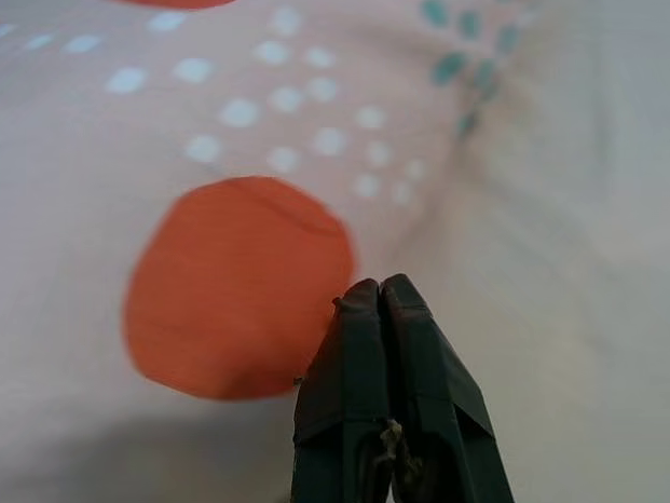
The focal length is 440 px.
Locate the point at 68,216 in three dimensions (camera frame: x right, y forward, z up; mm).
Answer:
(-64, 103, 8)

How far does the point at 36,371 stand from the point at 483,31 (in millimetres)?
202

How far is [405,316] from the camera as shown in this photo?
0.08 metres

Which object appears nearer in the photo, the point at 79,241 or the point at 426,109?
the point at 79,241

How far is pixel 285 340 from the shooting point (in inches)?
4.42

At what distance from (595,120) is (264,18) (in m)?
0.17

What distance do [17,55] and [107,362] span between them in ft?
0.27

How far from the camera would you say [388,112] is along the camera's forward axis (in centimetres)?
15.4

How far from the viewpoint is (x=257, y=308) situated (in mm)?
113

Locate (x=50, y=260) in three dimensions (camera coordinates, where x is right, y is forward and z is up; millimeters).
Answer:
(-66, 101, -2)

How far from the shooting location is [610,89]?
0.734 ft

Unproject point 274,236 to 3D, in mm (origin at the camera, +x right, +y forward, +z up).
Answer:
(-17, 120, 4)

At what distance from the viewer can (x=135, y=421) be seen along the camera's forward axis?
10.0 cm

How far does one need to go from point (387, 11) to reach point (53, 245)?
0.13 meters

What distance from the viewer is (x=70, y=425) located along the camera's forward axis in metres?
0.10

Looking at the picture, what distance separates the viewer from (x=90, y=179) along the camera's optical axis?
0.344 feet

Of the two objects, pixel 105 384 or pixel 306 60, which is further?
pixel 306 60

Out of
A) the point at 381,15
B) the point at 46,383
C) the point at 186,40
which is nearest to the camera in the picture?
the point at 46,383

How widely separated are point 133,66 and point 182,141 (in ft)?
0.08

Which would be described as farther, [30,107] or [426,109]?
[426,109]

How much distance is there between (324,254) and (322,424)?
6.5 centimetres

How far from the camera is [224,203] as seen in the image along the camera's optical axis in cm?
11.7

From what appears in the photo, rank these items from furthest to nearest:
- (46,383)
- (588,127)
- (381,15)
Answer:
(588,127) → (381,15) → (46,383)
